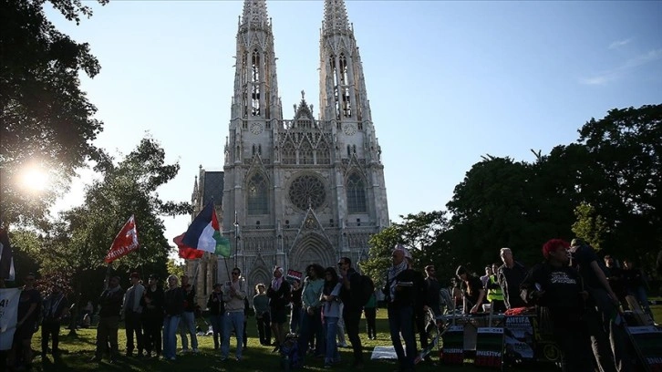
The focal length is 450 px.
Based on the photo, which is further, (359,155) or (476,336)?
(359,155)

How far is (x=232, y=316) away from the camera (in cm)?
925

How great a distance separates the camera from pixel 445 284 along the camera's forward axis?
97.1ft

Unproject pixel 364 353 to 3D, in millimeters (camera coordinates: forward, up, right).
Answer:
(9688, -3594, 715)

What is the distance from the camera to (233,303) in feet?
30.8

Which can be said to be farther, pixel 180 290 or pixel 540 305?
pixel 180 290

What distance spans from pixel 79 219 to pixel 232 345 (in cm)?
1469

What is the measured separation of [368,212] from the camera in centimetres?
4603

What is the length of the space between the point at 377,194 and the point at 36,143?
35478 millimetres

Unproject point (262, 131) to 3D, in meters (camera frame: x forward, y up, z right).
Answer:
(47.28, 5.69, -7.22)

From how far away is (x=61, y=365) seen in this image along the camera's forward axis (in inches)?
363

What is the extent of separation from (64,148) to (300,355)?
32.1ft

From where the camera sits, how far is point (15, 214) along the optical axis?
18.4 m

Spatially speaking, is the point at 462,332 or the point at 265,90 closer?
the point at 462,332

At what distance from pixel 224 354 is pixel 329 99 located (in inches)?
1654

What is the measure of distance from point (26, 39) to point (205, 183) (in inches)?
1904

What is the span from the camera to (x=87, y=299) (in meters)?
39.8

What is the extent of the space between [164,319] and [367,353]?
4.64 metres

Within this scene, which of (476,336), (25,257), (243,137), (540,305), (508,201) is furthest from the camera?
(243,137)

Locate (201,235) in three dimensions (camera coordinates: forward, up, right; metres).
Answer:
(12.45, -1.37, -3.59)

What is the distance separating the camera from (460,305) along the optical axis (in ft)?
40.2

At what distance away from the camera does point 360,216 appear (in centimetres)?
4597

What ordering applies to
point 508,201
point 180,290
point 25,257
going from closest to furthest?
1. point 180,290
2. point 508,201
3. point 25,257
